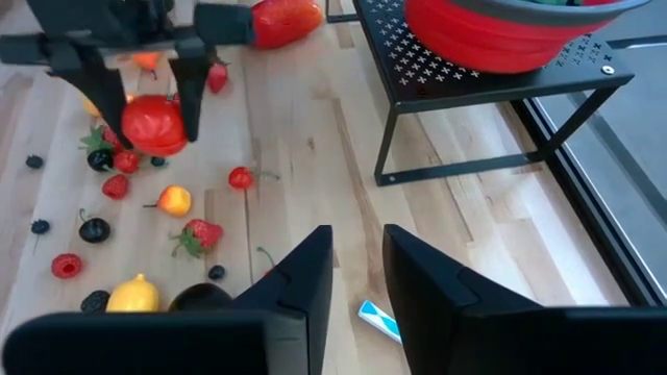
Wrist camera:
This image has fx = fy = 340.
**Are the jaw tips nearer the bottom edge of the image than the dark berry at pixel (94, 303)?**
Nope.

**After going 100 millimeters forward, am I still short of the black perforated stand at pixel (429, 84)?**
Yep.

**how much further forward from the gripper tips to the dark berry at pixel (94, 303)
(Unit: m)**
The axial distance from the jaws to the dark berry at pixel (94, 303) is 0.144 meters.

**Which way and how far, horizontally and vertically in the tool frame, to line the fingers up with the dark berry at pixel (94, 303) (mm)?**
In the gripper's frame, pointing the fingers straight at the dark berry at pixel (94, 303) calls for a shift of 218 millimeters to the left and 144 millimeters down.

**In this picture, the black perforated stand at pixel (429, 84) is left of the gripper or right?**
The side of the gripper that the black perforated stand at pixel (429, 84) is on is the right.

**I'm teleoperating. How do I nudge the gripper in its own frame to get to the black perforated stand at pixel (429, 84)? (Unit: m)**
Using the gripper's own axes, the move from the fingertips to the black perforated stand at pixel (429, 84) is 0.070 meters to the right, 0.037 meters up and 0.192 meters forward.

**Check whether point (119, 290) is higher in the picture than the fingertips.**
Nope.

